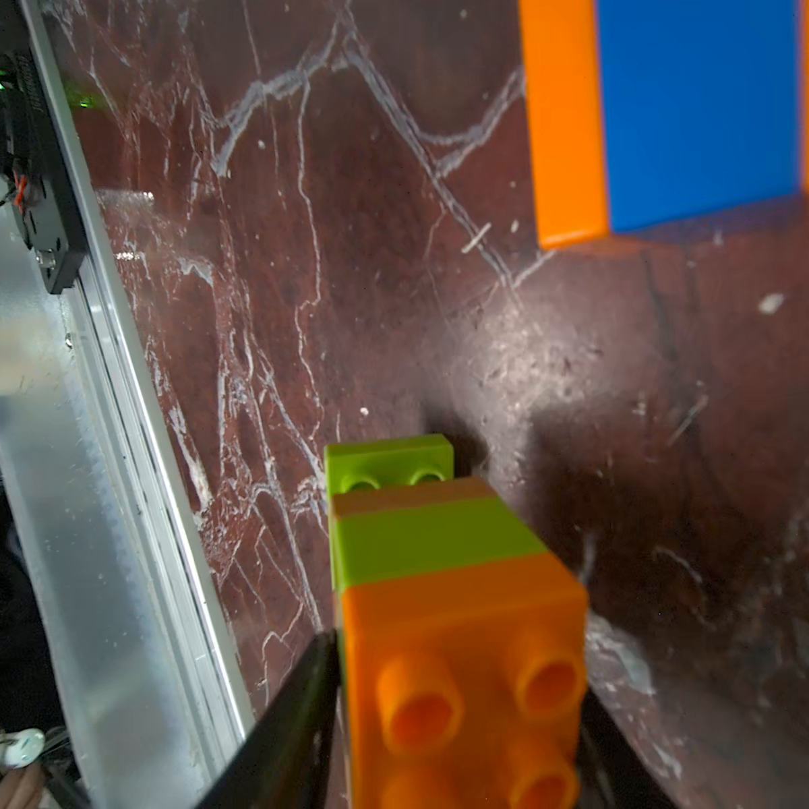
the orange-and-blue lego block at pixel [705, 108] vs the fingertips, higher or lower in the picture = higher
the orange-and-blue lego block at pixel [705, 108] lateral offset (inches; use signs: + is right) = 1.2
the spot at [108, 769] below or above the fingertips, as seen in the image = below
